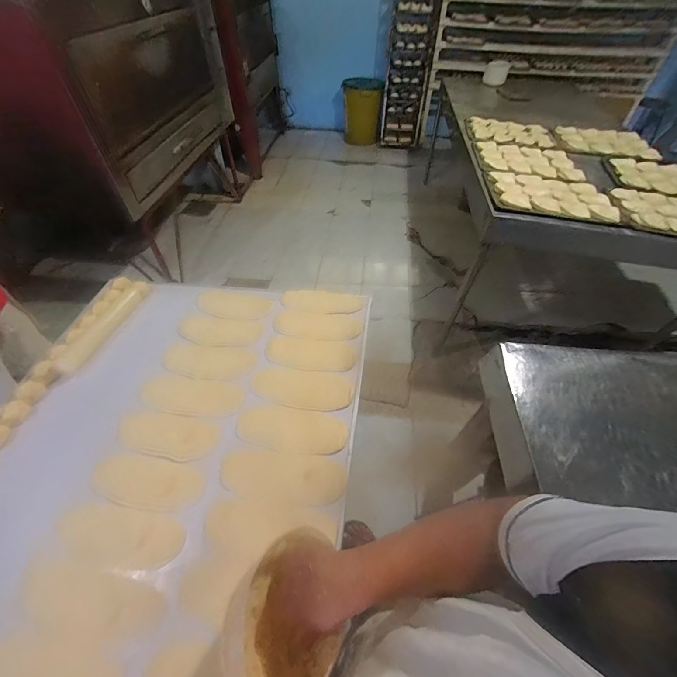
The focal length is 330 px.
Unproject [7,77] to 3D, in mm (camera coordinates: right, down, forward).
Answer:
(-1621, -1281, 1607)

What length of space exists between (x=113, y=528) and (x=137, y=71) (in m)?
2.044

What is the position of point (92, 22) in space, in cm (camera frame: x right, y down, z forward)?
(-103.6, -133.1, 138.0)

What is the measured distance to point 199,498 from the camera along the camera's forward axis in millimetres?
613

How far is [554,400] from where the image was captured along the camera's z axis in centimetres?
72.2

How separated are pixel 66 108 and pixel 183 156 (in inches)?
22.59

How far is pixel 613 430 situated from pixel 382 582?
621mm

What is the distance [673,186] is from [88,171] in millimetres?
3119

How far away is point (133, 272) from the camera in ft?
6.431

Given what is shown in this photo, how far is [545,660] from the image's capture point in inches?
8.06

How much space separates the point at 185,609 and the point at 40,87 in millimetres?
2404

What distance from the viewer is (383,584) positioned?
14.80 inches

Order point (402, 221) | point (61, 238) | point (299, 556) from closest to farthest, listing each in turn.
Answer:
point (299, 556)
point (61, 238)
point (402, 221)

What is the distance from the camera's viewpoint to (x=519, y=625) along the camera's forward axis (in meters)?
0.234

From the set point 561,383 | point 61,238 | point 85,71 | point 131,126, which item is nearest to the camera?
point 561,383

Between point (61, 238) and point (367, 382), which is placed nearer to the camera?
point (367, 382)

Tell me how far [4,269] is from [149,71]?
146.6 cm

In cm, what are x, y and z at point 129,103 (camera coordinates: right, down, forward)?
(-105.5, -118.2, 165.1)

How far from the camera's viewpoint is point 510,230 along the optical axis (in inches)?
53.07

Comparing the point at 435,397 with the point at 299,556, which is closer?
the point at 299,556

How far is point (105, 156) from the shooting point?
1465 millimetres

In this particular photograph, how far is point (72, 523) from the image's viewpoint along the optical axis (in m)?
0.590

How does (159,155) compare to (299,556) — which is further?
(159,155)
